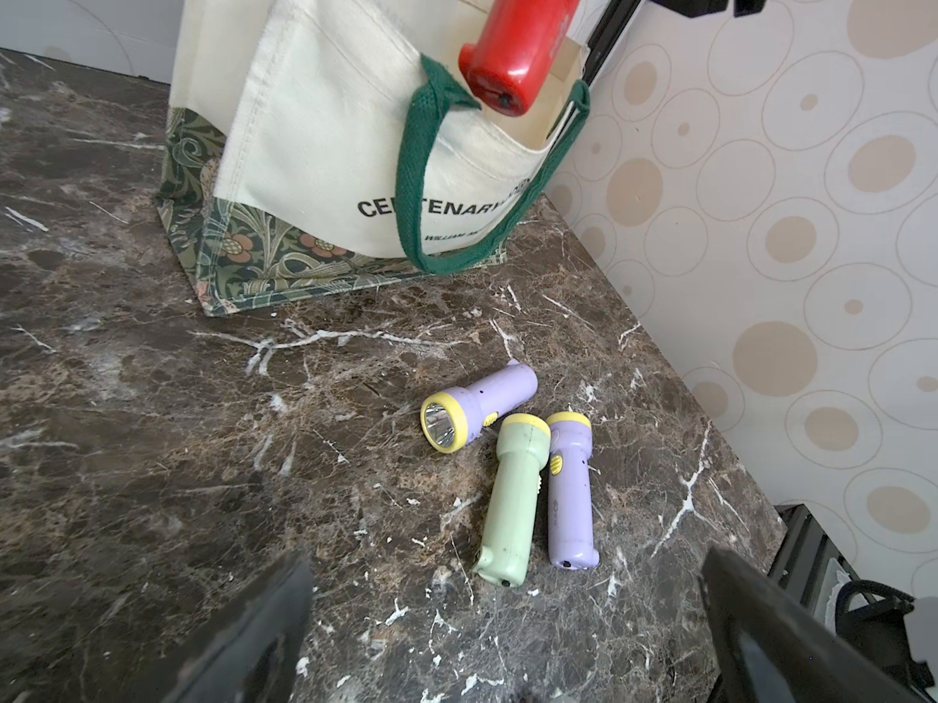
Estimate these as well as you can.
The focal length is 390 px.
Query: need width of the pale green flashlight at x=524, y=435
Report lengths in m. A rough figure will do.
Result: approximately 0.04 metres
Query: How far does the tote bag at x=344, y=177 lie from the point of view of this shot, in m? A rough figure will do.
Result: approximately 0.24 metres
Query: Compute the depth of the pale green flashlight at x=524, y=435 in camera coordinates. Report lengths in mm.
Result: approximately 327 millimetres
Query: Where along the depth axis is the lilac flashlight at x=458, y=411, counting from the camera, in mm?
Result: approximately 302 millimetres
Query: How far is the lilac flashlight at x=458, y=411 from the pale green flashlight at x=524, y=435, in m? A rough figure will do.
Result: approximately 0.06 metres
